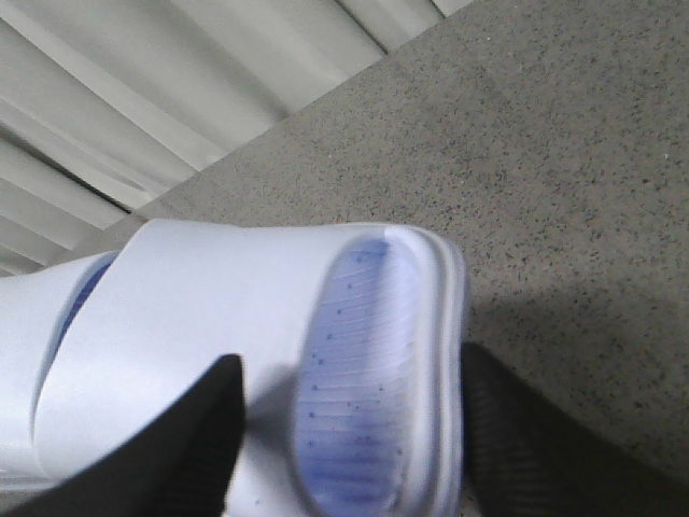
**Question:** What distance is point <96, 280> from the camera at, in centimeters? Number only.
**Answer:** 17.3

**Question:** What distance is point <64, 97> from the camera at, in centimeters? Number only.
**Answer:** 71.6

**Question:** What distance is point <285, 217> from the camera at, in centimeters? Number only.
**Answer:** 53.3

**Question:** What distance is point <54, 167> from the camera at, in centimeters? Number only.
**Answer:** 91.5

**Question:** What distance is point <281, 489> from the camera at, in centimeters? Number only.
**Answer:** 10.7

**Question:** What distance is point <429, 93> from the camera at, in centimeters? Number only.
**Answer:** 46.5

